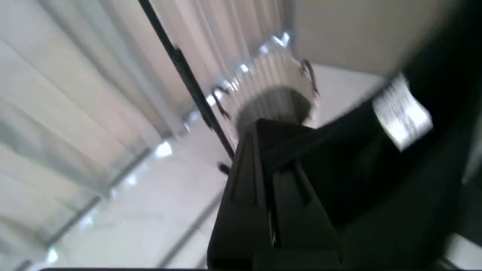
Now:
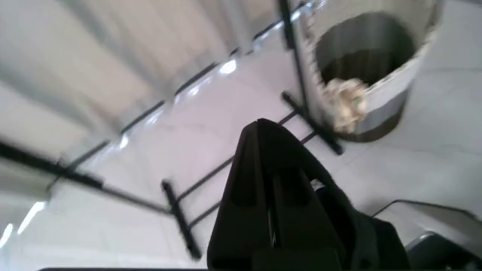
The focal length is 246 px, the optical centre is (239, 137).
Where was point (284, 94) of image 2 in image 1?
[220, 165]
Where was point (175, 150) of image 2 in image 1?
[117, 249]
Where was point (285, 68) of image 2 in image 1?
[217, 141]
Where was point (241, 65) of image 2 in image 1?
[176, 146]
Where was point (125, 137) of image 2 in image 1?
[53, 249]
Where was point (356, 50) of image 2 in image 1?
[272, 116]
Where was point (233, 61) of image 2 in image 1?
[167, 143]
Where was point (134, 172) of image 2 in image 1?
out of view
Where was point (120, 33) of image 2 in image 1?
[41, 137]
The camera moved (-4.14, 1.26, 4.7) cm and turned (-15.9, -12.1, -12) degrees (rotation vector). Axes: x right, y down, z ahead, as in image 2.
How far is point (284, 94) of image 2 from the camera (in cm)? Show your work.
Same point in image 1: (220, 165)
Lens distortion: small
Corrected for the turn = (220, 165) rotated by (15.9, 12.1, 12) degrees = (274, 97)
Parallax in x = 274 − 284 = -10 px
Pixels from centre = 274 − 239 = 35 px
Depth = (focal length × move right − pixels from centre × move ahead) ÷ parallax = (246 × (-4.14) − 35 × 4.7) ÷ (-10) = (-1018.44 − 164.5) ÷ (-10) = -1182.94 ÷ (-10) = 118.3 cm
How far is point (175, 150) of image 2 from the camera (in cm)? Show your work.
Same point in image 1: (117, 249)
Lens distortion: small
Corrected for the turn = (117, 249) rotated by (15.9, 12.1, 12) degrees = (171, 151)
Parallax in x = 171 − 175 = -4 px, too small to triangulate
Depth by eye ≈ 128.5 cm
